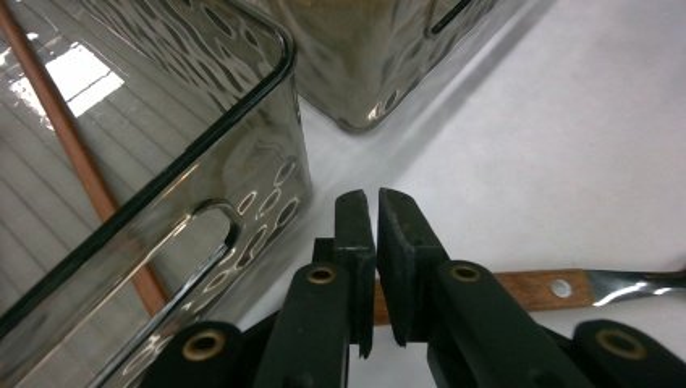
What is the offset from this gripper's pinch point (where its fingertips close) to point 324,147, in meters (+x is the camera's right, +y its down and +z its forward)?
(-0.018, -0.028, 0.040)

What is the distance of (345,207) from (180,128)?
0.345ft

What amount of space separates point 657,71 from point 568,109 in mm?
53

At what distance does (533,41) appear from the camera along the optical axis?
0.176 m

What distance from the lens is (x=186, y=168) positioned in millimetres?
66

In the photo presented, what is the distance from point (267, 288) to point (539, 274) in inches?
3.81

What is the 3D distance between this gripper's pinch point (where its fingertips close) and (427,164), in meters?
0.049

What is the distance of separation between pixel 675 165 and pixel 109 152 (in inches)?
9.55

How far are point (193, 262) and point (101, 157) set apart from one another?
0.065 meters

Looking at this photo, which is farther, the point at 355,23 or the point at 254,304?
the point at 254,304

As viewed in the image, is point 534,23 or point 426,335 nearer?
point 426,335

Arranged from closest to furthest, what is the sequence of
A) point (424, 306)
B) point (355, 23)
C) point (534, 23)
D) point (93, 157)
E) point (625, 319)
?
1. point (424, 306)
2. point (355, 23)
3. point (625, 319)
4. point (93, 157)
5. point (534, 23)

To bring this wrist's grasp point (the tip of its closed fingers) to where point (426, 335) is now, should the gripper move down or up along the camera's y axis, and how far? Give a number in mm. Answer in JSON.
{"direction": "down", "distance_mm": 22}

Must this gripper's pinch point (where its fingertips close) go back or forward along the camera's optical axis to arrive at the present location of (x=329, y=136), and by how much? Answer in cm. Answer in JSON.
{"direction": "forward", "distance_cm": 4.2}

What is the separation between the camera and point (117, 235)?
2.40 inches

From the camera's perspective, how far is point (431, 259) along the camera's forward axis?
7.0 centimetres

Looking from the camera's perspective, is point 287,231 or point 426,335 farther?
point 287,231

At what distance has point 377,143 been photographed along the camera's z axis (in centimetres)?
15.4

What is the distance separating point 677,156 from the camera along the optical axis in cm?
15.1

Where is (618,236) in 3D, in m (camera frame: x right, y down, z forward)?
(0.109, 0.017, 0.137)

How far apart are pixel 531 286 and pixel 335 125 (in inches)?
3.92

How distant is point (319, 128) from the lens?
0.157 metres

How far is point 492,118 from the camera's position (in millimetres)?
158

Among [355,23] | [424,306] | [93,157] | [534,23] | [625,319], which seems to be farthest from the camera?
[534,23]

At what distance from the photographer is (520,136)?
155mm

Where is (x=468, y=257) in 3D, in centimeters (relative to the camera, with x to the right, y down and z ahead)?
(4.8, 2.4, 13.4)

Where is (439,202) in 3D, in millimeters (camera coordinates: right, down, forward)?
(39, 3, 143)
